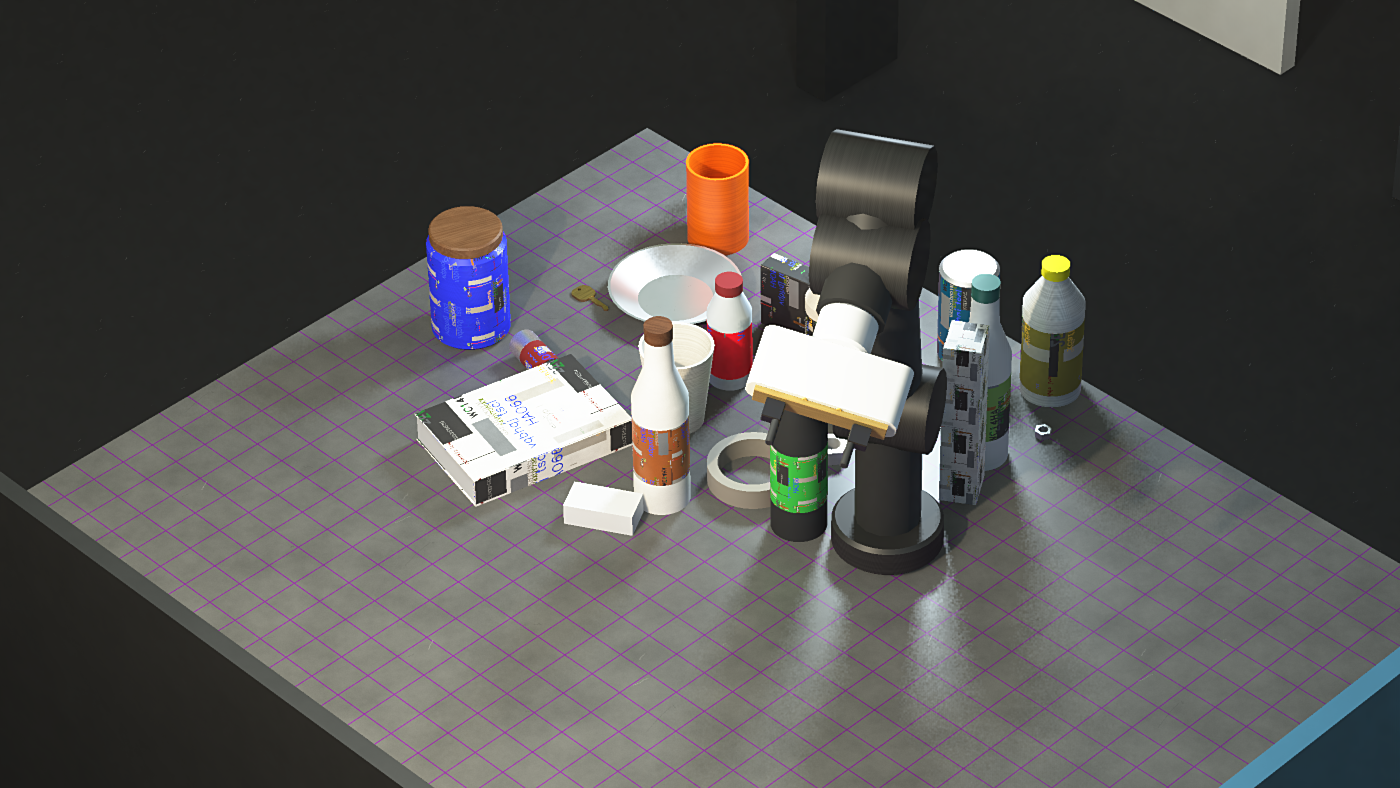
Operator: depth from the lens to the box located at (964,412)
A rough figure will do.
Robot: about 4.5 m
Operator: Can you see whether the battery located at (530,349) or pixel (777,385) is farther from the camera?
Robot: the battery located at (530,349)
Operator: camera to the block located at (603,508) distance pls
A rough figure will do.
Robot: about 4.5 m
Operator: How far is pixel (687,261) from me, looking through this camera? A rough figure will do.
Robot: about 4.9 m
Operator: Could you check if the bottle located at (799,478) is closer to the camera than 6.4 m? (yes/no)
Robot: yes
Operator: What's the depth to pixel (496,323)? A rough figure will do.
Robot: about 4.8 m
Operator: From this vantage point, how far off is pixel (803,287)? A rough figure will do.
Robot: about 4.8 m
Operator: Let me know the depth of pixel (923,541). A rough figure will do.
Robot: about 4.5 m
